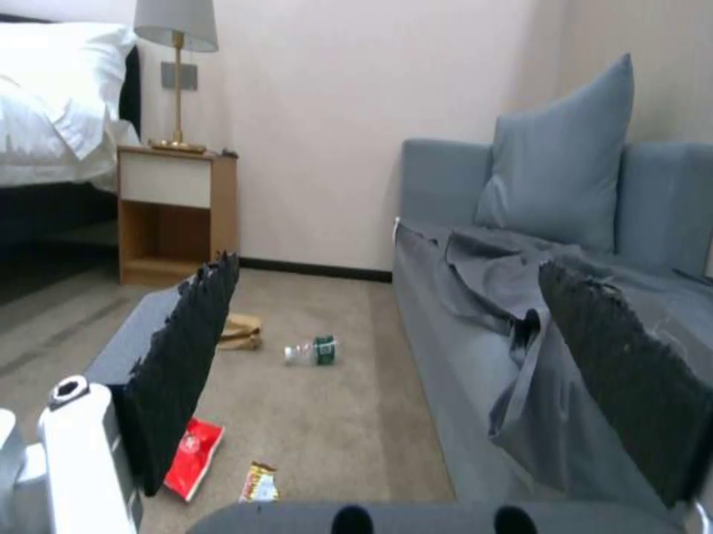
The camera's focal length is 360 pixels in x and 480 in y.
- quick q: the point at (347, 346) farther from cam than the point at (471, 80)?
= no
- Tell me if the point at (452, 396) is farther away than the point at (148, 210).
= no
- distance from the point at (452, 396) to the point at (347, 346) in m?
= 0.62
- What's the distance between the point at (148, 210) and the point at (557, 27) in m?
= 2.08
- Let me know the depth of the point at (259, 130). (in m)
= 1.83
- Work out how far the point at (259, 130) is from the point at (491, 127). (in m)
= 1.18
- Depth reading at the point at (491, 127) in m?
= 1.84
